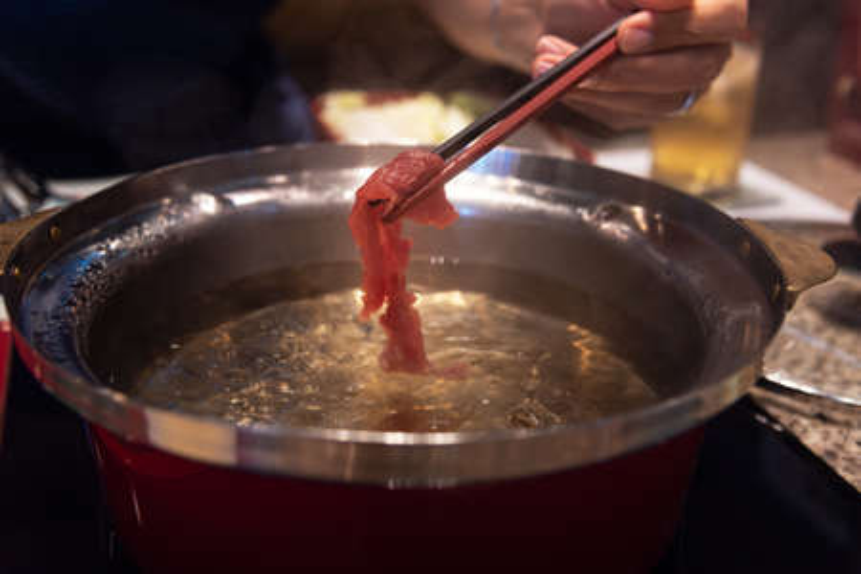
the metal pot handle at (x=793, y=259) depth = 0.503m
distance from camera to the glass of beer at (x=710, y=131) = 0.832m
